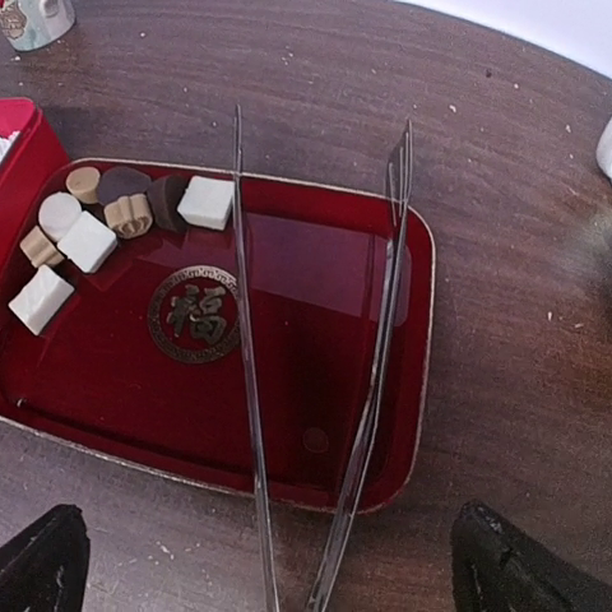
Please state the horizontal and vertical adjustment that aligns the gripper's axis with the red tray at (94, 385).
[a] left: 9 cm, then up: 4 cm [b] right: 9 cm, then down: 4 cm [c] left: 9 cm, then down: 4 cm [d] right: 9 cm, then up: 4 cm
c
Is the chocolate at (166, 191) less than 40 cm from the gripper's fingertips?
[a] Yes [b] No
a
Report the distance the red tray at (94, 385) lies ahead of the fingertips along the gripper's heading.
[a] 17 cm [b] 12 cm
b
